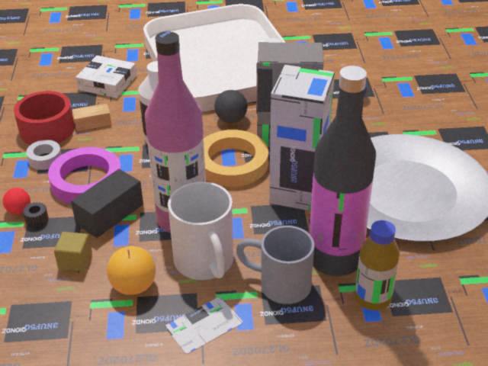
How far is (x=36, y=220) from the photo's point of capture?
1120mm

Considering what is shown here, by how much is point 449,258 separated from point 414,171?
7.30 inches

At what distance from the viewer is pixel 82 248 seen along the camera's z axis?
3.429 ft

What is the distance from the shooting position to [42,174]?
1.220 metres

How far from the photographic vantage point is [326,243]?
1017mm

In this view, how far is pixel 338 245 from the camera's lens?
1013 mm

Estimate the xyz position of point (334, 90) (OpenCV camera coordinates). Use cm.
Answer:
(16.3, -16.7, 139.3)

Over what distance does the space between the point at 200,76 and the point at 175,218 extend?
0.498 m

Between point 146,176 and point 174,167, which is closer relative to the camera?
point 174,167

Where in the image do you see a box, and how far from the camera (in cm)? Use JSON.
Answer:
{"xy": [107, 203], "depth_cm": 109.7}

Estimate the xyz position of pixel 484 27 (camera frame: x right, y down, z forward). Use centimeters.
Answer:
(48.7, -31.5, 156.1)

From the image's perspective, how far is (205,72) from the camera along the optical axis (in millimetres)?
1438

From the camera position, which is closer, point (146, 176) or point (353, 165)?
point (353, 165)

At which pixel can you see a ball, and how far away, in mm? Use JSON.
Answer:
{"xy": [230, 106], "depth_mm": 1280}

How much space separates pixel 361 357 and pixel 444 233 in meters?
0.244

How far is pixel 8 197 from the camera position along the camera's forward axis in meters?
1.126

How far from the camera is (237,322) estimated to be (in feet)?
3.250

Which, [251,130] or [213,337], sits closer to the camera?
[213,337]

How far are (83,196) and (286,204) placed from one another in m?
0.298
